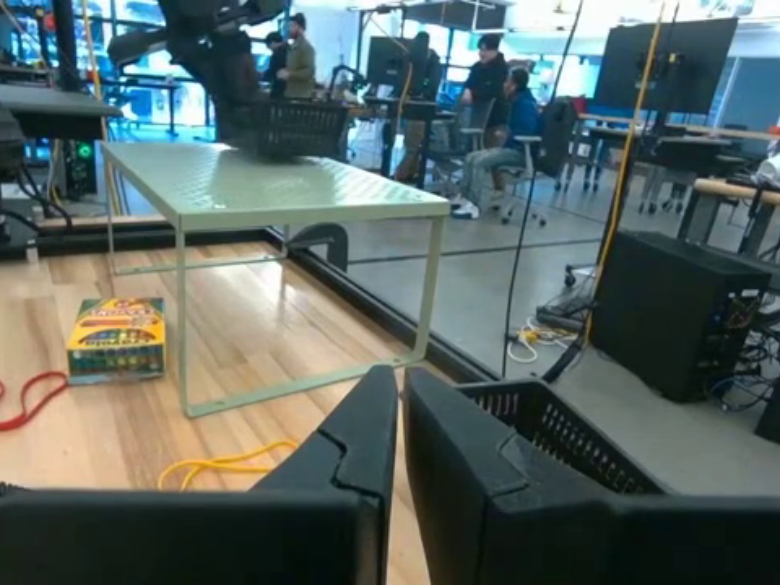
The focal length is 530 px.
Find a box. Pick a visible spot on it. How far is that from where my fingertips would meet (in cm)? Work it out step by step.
Where the fingertips would meet: at (408, 388), depth ≈ 10.9 cm
Box: at (117, 342), depth ≈ 42.8 cm
Ahead = object depth - fingertip depth = 42.8 - 10.9 = 31.9 cm
Right of the fingertips ≈ -20.5 cm
Down from the fingertips ≈ 1.7 cm
Total distance = √(ahead² + right² + down²) = √(31.9² + (-20.5)² + 1.7²) = 38.0 cm
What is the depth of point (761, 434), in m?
1.961
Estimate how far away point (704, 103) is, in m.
2.441
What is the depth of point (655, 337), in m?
2.153
